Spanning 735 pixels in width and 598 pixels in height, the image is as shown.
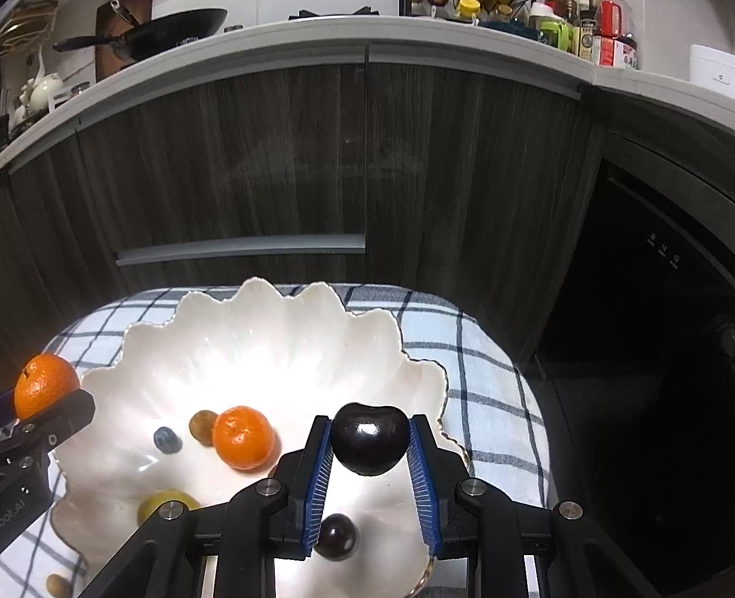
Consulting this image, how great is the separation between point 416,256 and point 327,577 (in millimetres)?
551

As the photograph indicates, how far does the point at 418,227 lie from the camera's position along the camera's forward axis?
58.4 centimetres

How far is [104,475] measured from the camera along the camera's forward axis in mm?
163

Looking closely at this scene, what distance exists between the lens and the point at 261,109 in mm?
453

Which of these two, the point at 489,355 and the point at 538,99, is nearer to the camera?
the point at 489,355

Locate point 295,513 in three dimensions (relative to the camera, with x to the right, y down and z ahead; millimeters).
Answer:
(-17, 48, 62)

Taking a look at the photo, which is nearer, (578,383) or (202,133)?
(202,133)

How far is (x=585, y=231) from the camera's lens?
1.634 feet

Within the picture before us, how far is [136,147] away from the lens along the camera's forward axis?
0.47m

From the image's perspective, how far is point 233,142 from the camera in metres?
0.48

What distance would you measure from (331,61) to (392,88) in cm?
10.3

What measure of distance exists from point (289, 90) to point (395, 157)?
0.673 ft

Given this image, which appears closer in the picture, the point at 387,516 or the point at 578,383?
the point at 387,516

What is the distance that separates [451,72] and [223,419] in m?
0.53

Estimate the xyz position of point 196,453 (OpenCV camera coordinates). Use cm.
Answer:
(-13.5, 11.7, 21.2)

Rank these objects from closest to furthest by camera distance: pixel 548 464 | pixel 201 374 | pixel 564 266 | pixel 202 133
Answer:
pixel 548 464
pixel 201 374
pixel 202 133
pixel 564 266

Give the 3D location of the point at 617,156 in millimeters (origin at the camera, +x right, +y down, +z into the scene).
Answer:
(394, -241, 379)

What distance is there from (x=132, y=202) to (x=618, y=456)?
1.01 metres

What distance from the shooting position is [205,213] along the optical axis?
565 millimetres

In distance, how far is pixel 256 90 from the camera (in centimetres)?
43.1

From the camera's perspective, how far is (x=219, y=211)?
0.56 m

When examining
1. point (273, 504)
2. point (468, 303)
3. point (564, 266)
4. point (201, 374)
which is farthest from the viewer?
point (468, 303)

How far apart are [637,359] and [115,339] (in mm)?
707
